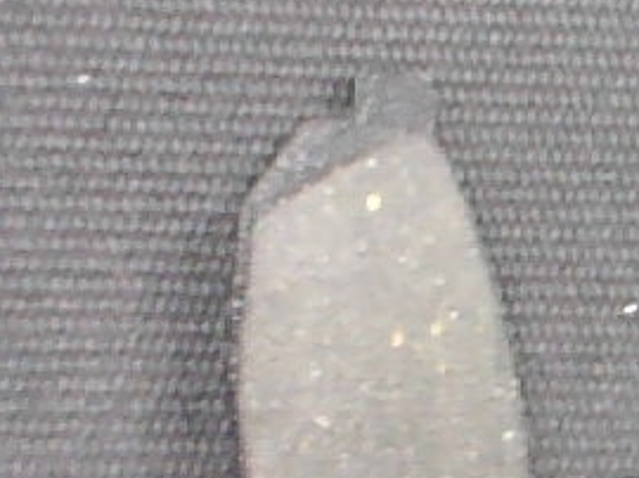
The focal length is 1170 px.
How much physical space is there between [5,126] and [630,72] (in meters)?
0.080

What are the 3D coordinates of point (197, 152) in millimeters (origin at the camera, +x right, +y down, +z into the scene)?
(-15, -11, 148)

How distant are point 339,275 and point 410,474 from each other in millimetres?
25

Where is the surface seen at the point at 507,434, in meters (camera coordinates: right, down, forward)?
(0.022, 0.023, 0.136)

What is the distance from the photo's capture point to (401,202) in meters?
0.138

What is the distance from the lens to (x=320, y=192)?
13.9 centimetres

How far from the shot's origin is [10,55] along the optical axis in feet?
0.484

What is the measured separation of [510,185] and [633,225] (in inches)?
0.67

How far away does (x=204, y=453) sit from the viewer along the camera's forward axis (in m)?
0.147

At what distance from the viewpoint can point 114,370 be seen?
0.482 ft

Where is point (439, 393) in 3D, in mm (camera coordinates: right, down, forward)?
(14, 18, 136)

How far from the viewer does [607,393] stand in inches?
5.89

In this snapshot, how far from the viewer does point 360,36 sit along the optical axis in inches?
5.89

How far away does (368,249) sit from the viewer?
13.7 centimetres

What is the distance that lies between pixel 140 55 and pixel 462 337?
0.053 meters

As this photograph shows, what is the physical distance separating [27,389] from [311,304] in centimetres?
3.8

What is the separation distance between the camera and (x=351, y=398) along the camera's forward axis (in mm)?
136
